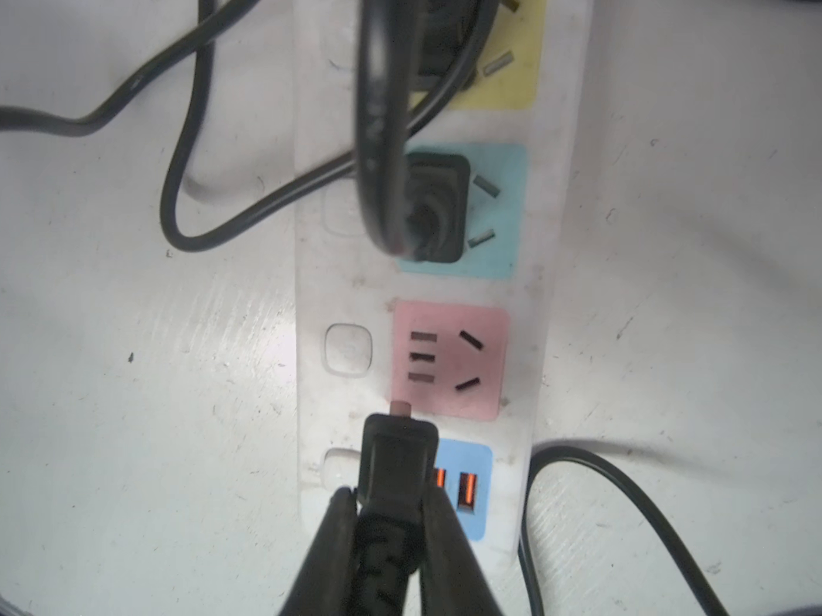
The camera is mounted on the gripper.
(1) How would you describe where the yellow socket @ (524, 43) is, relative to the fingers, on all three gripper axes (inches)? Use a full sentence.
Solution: For the tool tip to get to the yellow socket @ (524, 43), move it 1.5 inches right, 3.7 inches up and 2.1 inches forward.
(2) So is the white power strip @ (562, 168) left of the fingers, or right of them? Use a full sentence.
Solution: Relative to the gripper, the white power strip @ (562, 168) is on the right.
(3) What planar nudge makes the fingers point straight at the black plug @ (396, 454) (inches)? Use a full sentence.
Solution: For a straight-on approach to the black plug @ (396, 454), shift the end effector 0.2 inches right and 0.4 inches up.
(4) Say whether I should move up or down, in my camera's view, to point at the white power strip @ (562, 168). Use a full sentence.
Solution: In the wrist camera image, pointing straight at the white power strip @ (562, 168) requires the gripper to move up.
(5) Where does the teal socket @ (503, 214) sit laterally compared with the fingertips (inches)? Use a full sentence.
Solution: The lateral shift required before the jaws line up with the teal socket @ (503, 214) is 1.4 inches right.
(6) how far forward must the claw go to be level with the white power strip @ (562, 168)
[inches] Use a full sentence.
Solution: The remaining forward travel before the fingers are even with the white power strip @ (562, 168) is 1.8 inches.
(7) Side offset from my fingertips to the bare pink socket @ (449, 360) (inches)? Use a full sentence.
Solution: The arm's lateral step to align the jaws with the bare pink socket @ (449, 360) is 0.9 inches right.
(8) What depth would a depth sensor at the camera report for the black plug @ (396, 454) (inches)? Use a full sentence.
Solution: In camera coordinates, the black plug @ (396, 454) has a depth of 3.7 inches.
